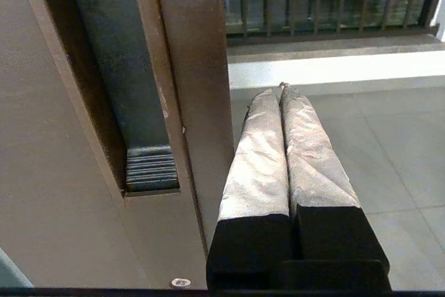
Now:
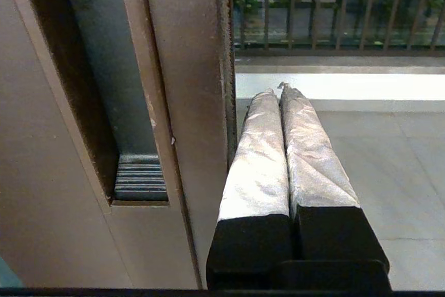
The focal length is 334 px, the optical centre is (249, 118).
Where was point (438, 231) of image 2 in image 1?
[396, 203]
